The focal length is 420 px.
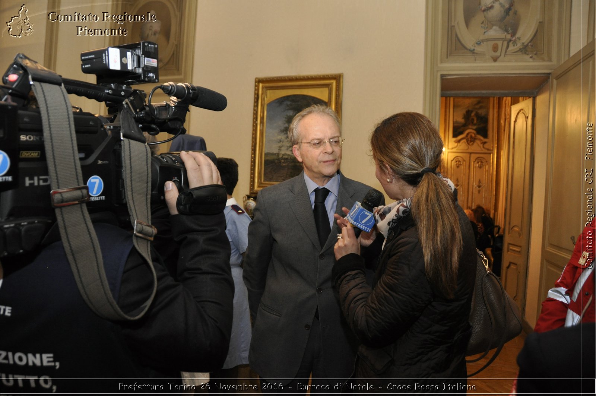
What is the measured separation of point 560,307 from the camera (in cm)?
177

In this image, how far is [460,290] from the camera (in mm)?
1381

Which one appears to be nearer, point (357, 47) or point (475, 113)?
point (357, 47)

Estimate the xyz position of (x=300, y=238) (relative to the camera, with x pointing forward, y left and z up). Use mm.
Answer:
(2111, -14, -204)

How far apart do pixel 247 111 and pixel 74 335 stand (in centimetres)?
441

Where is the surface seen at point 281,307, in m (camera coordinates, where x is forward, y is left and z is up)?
(2.06, 0.08, -0.54)

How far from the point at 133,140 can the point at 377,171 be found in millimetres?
979

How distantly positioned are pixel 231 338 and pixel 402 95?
2.98 m

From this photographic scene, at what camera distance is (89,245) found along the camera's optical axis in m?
0.76

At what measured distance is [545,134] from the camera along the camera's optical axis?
187 inches

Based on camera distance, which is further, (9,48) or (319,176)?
(9,48)

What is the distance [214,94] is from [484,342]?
1336mm

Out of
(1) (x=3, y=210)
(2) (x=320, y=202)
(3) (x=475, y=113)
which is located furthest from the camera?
(3) (x=475, y=113)

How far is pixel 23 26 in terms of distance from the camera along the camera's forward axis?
14.1 feet

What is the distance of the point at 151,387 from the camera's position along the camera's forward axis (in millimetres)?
909

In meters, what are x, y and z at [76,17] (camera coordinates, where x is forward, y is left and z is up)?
(4.70, 2.49, 2.04)

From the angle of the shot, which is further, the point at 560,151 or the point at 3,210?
the point at 560,151

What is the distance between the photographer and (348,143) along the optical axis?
181 inches

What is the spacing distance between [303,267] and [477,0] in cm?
377

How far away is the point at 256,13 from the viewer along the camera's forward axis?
4945 mm

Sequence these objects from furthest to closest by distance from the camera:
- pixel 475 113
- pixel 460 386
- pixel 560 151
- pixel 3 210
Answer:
pixel 475 113
pixel 560 151
pixel 460 386
pixel 3 210

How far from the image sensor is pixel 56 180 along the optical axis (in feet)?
2.38

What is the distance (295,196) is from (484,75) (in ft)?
10.3
